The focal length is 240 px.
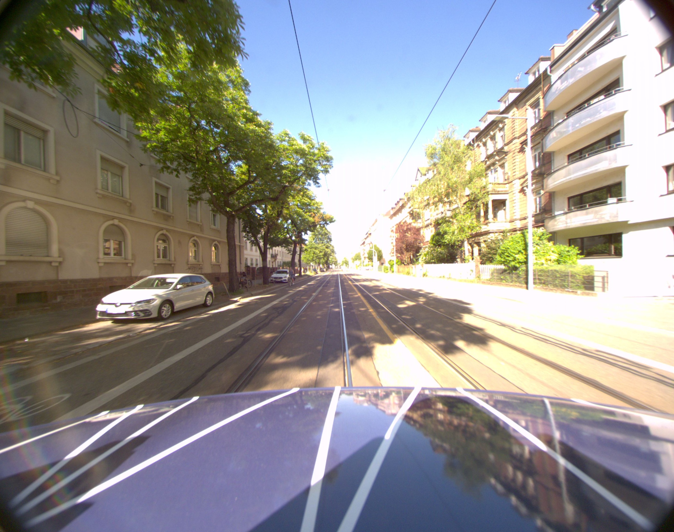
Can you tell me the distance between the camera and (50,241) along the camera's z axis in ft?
28.0

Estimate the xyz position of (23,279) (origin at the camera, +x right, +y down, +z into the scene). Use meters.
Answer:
(-10.40, 0.38, 7.82)

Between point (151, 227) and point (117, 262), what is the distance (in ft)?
9.66

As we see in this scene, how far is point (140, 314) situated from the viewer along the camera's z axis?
6.80m

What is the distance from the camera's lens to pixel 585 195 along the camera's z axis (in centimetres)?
1502

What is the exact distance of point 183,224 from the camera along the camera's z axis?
15.9 metres

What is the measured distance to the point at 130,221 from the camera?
11.8m

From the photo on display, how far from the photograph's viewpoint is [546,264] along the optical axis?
12213mm

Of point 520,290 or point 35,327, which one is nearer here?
point 35,327

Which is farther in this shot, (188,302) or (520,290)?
(520,290)

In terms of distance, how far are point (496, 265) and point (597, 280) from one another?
27.4 ft

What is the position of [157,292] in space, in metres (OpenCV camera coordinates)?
(-5.97, 0.79, 7.81)

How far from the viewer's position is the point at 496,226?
69.5ft

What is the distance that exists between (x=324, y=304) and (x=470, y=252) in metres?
20.9

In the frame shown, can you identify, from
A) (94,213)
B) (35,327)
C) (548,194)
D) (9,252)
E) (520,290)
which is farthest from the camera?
(548,194)

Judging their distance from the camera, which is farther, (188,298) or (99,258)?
(99,258)

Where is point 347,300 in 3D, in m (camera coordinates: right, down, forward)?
(0.44, 1.55, 11.39)

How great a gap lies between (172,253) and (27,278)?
6962mm

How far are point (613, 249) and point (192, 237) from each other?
29787 mm

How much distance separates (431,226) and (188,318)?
3853cm

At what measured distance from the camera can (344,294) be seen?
13963 mm

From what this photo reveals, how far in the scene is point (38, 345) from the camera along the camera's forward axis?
5574 mm

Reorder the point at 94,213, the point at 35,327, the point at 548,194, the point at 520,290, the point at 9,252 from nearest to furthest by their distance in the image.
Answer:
the point at 35,327, the point at 9,252, the point at 94,213, the point at 520,290, the point at 548,194
